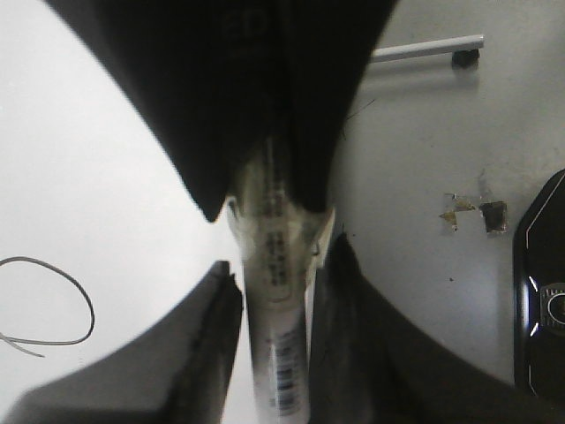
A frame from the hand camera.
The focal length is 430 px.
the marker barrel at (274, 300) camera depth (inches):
4.0
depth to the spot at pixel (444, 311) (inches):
37.7
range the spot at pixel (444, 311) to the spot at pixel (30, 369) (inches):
34.5
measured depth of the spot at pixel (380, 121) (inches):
46.2
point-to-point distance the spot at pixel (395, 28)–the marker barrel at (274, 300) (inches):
50.5
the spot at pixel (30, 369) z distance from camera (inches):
10.2
